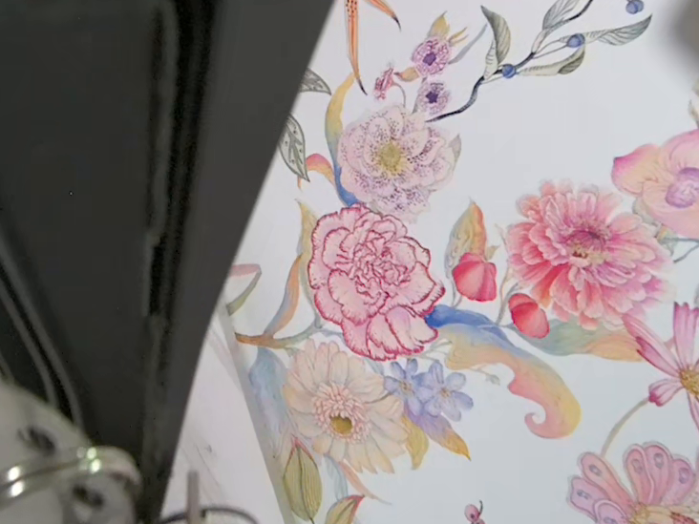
The camera sees point (573, 177) at a depth of 24.3 inches.
Point (413, 10) lies at a distance from point (116, 450) of about 26.1 inches.
Point (238, 491) lies at roughly 24.2 inches from the camera.
In camera coordinates, point (443, 115) has a depth of 26.2 inches.
In the depth comparison of point (116, 450) and point (413, 10), the closer one is point (116, 450).
Between point (679, 64) and point (135, 425), the more distant from the lens is point (679, 64).
Point (679, 64) and point (573, 177) sit about 4.4 inches from each other.
